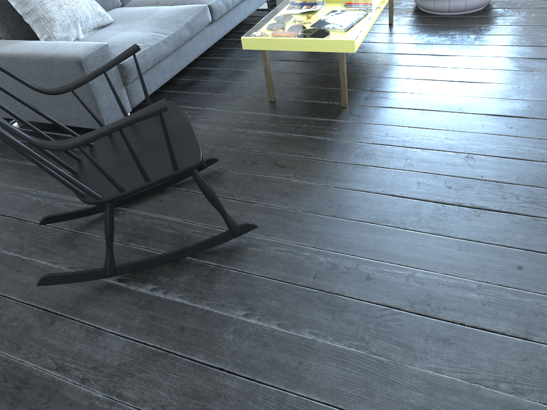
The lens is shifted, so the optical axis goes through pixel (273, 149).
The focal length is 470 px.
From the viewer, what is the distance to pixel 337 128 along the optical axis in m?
2.32

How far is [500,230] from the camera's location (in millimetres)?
1629

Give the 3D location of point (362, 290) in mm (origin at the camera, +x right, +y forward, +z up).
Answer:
(285, 1496, -449)

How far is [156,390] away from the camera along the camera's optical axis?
1.30m

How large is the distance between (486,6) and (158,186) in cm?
278

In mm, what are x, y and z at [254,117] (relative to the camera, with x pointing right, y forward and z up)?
(-102, 2529, 171)

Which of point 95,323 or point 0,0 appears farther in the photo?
point 0,0

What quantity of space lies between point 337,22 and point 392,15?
22.0 feet

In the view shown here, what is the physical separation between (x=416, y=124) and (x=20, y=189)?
6.31 ft

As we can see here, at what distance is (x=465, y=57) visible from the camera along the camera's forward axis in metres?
2.80

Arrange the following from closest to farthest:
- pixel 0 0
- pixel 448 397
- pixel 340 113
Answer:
pixel 448 397, pixel 340 113, pixel 0 0

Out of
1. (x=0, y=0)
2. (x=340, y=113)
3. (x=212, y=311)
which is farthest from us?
(x=0, y=0)

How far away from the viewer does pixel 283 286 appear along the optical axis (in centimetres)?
155

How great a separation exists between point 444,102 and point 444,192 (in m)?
0.72

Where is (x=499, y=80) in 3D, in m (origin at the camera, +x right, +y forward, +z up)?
(1.21, 2.52, 0.37)

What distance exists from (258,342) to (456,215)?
2.80 ft

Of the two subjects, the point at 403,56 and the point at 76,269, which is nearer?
the point at 76,269

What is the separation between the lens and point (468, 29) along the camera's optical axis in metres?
3.16

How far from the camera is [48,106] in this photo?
2.53 metres

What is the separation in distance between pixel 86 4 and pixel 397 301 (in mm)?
2422

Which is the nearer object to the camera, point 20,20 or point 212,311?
point 212,311

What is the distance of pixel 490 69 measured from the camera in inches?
104

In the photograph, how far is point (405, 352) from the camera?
1303 millimetres
